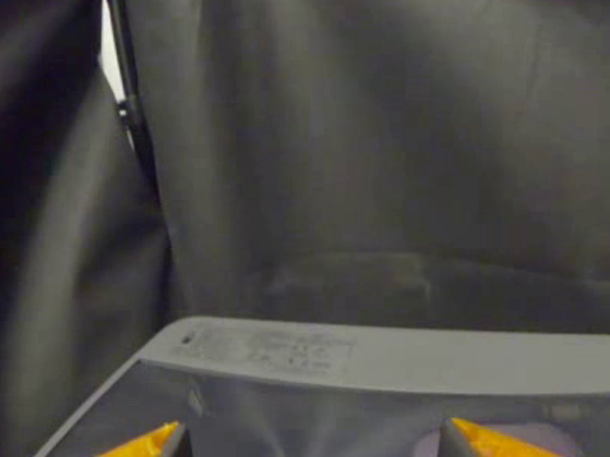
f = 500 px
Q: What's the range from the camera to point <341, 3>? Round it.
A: Approximately 24 cm.
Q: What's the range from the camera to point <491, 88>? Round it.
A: Approximately 23 cm.
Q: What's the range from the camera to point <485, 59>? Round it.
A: Approximately 23 cm.
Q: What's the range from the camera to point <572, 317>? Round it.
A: Approximately 27 cm.
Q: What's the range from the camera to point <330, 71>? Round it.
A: Approximately 25 cm.
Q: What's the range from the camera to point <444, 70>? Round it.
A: Approximately 23 cm.
